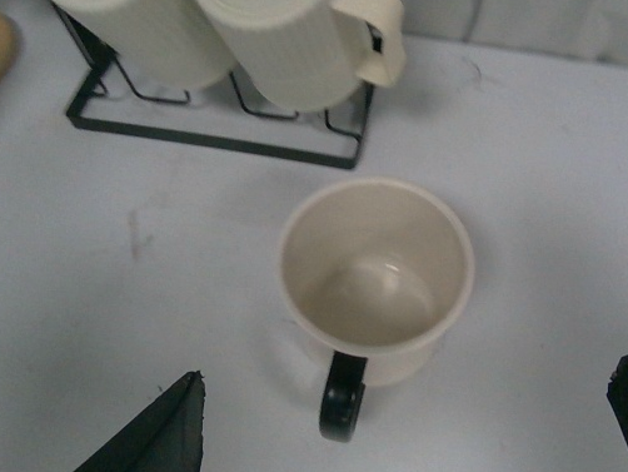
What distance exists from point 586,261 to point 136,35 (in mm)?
302

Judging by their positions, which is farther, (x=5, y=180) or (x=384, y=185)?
(x=5, y=180)

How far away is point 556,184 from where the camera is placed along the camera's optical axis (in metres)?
0.351

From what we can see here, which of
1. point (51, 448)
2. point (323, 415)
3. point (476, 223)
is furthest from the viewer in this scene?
point (476, 223)

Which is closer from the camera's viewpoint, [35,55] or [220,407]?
[220,407]

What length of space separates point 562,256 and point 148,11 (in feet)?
0.930

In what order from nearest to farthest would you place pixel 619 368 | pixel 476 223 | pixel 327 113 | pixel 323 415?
pixel 619 368 < pixel 323 415 < pixel 476 223 < pixel 327 113

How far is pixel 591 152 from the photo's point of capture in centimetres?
36.3

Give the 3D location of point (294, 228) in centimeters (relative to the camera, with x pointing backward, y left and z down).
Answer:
(-24.6, 0.9, -0.3)

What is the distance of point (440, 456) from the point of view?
265mm

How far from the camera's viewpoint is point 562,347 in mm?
291

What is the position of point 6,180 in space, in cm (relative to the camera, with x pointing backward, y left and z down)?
(-38.3, 22.6, -4.0)

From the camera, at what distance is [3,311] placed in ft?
1.078

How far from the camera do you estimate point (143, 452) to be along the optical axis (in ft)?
0.247

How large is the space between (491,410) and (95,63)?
1.263 feet

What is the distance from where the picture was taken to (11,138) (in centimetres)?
40.5

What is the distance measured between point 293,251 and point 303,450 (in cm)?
11.4

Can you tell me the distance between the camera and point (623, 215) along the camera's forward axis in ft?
1.096

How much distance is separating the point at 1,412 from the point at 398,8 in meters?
0.311

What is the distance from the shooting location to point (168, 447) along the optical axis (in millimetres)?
82

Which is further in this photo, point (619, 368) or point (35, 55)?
point (35, 55)

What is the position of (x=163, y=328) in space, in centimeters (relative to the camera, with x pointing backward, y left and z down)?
(-31.4, 9.4, 5.8)

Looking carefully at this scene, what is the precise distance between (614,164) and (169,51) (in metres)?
0.314
